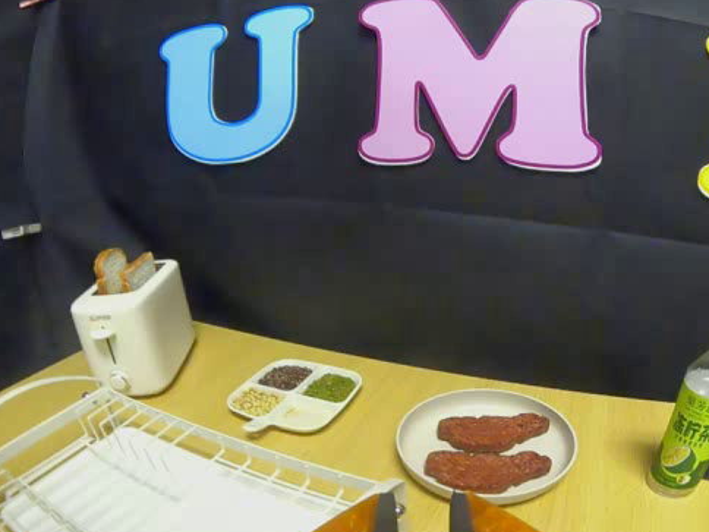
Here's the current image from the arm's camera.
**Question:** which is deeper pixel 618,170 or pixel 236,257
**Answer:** Pixel 236,257

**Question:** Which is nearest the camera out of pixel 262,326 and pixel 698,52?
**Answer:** Pixel 698,52

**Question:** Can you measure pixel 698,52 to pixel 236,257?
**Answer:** 82.7 cm

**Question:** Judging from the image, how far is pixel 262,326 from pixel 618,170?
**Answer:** 65.6 cm

